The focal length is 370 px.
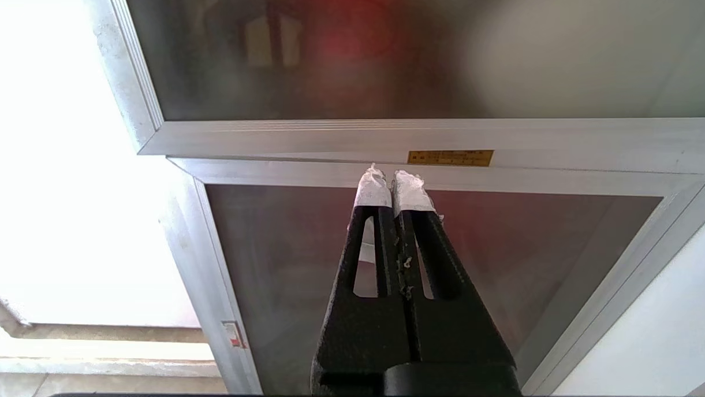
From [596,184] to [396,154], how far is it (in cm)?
22.6

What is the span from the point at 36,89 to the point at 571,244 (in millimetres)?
802

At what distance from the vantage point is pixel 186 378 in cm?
108.3

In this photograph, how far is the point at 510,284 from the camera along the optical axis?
523mm

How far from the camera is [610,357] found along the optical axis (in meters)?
0.600

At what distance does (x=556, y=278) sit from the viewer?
1.686ft

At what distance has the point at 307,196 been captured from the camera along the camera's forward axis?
0.419 m

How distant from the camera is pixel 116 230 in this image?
30.00 inches

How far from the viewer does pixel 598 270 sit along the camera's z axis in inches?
19.80

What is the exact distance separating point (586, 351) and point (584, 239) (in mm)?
300

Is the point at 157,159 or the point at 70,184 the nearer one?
the point at 157,159

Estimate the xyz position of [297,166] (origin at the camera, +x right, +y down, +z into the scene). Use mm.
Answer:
(-58, -34, 391)

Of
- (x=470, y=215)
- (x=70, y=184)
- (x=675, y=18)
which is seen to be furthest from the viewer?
(x=70, y=184)

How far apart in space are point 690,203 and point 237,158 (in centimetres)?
51.2

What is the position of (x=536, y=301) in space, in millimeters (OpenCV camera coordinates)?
(274, 153, 549)

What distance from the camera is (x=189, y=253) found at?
482 millimetres

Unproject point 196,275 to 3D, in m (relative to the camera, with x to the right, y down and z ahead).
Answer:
(-0.214, 0.105, 0.510)

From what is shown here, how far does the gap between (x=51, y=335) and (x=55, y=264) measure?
1.011ft

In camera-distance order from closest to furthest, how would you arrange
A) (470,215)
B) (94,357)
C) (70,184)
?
1. (470,215)
2. (70,184)
3. (94,357)

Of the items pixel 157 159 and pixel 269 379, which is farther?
pixel 269 379

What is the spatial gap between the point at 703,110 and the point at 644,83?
72 mm

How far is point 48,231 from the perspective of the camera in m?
0.769

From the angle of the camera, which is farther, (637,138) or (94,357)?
(94,357)
